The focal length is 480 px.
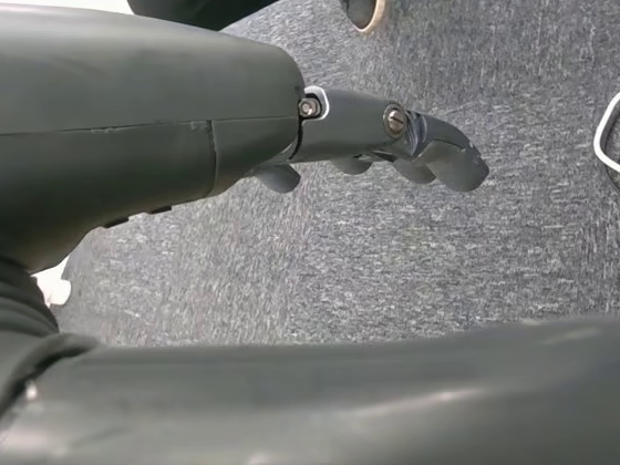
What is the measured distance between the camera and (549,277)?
1.895 feet

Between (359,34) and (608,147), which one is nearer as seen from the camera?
(608,147)

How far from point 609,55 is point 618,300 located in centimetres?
32.3

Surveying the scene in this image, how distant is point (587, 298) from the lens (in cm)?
54.7

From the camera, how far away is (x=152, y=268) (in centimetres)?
106.8

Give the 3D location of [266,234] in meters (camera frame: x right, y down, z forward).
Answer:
(-0.081, 0.003, 0.888)

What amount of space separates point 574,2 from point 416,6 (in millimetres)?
267

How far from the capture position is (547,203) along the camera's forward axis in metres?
0.606

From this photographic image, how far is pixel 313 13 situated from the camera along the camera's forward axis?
40.03 inches

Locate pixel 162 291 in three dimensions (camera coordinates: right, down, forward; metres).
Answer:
(-0.318, 0.127, 1.024)

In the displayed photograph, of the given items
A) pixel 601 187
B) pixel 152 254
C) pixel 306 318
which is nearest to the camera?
pixel 601 187

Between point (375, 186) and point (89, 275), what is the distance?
830 millimetres

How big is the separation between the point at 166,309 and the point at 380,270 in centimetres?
50.2

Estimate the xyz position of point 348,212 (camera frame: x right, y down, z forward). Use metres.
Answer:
(0.063, -0.034, 0.790)

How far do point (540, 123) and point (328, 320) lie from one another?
0.413 metres

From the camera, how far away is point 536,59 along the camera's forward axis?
679mm

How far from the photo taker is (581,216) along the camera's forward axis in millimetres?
578

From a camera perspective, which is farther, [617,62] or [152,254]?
[152,254]

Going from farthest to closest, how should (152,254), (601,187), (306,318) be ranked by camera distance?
(152,254)
(306,318)
(601,187)

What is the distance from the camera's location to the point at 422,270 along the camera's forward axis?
0.676 metres

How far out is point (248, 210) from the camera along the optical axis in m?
0.938

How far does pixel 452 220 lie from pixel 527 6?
0.351m
